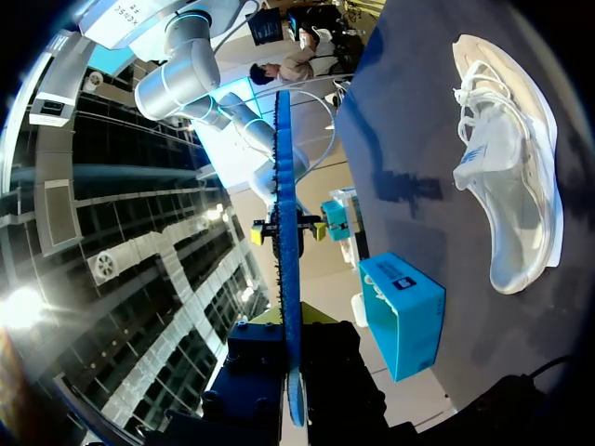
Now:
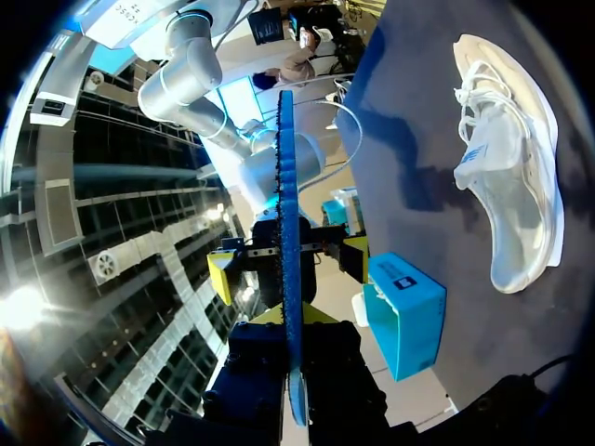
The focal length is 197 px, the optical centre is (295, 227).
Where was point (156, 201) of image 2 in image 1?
[156, 201]
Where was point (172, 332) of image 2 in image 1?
[171, 332]
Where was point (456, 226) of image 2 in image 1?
[455, 226]
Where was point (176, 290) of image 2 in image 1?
[175, 290]
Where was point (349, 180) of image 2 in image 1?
[348, 181]
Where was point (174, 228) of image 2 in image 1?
[173, 228]
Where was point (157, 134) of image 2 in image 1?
[156, 134]
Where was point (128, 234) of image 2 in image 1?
[128, 235]
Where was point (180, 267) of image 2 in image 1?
[180, 267]
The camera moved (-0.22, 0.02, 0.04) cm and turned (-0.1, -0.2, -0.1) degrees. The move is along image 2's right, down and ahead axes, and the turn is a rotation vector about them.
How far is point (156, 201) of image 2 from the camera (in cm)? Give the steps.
In image 1: (156, 201)
Lens distortion: too large to triangulate
Estimated depth ≈ 389.9 cm
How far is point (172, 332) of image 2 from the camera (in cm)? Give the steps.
In image 1: (171, 332)
Lens distortion: too large to triangulate
Estimated depth ≈ 331.4 cm
